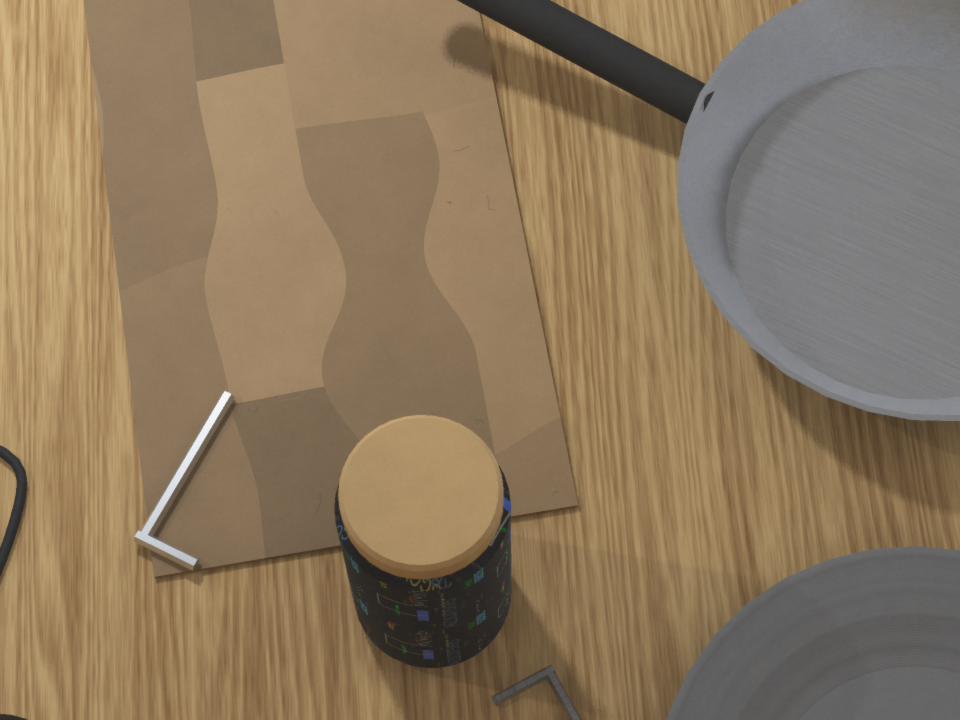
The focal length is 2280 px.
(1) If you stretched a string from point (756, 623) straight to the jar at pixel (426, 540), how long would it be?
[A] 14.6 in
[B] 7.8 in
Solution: B
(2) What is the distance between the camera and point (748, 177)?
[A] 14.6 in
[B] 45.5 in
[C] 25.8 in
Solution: B
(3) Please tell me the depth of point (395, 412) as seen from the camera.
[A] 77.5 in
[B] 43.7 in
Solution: B
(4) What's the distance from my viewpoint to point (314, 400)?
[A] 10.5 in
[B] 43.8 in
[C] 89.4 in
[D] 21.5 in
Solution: B
